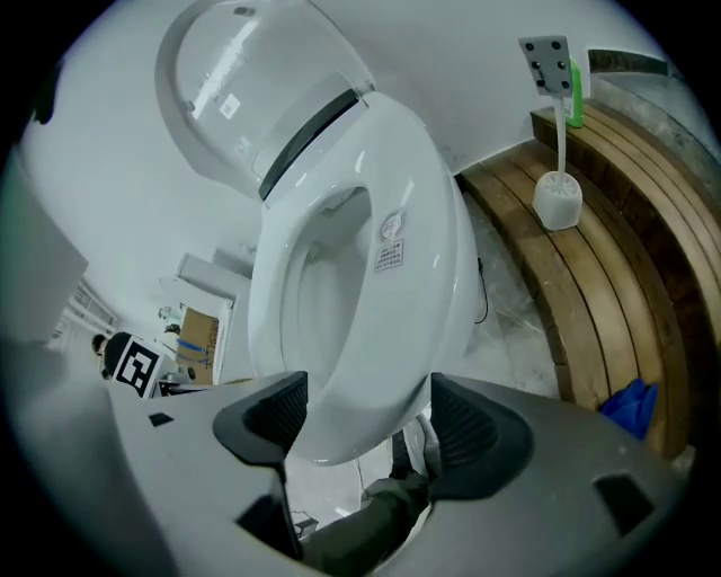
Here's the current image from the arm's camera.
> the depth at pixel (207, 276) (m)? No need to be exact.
0.69 metres.
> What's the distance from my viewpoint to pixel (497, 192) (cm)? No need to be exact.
40 centimetres.
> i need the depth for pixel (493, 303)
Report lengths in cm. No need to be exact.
42 centimetres.
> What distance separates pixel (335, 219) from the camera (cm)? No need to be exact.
35 centimetres.
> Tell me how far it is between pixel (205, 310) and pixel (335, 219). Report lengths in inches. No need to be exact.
42 inches.
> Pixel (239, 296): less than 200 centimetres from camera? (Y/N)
Y.
